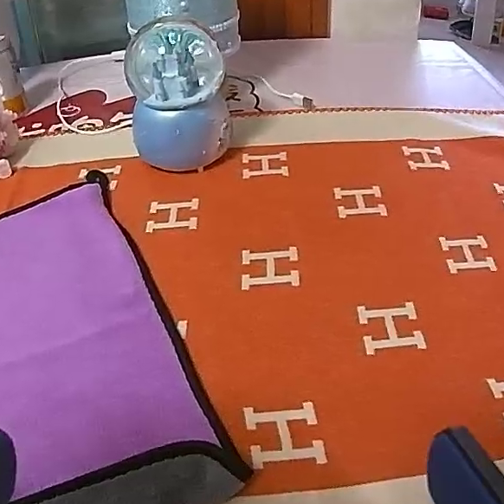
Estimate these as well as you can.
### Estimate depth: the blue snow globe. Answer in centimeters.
It's about 47 centimeters away.

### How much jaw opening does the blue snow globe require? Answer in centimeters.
I'd say 8 centimeters.

